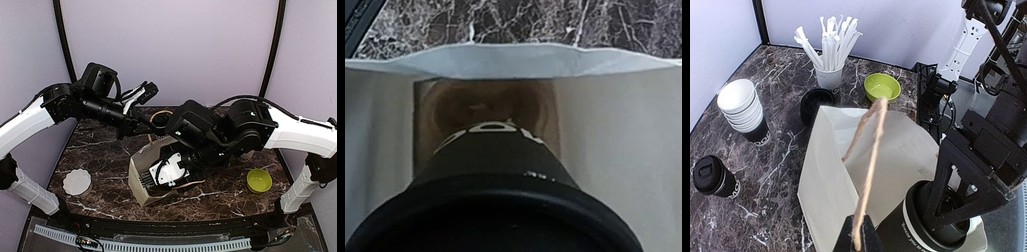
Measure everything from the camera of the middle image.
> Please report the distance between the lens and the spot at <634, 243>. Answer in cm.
8.7 centimetres
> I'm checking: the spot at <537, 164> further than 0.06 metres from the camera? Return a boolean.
true
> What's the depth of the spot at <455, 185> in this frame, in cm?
8.3 centimetres
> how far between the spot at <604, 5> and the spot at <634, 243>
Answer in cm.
40.1 centimetres
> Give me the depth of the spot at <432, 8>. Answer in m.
0.338 metres
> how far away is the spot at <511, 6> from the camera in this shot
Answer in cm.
38.0 centimetres
